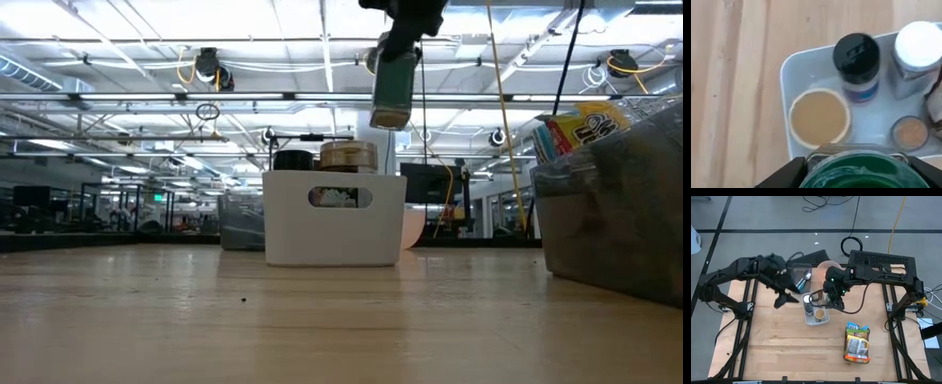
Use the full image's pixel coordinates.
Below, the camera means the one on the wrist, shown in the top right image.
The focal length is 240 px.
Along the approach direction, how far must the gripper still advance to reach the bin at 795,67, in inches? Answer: Roughly 7.8 inches
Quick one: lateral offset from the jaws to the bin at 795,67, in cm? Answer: 5.2 centimeters left
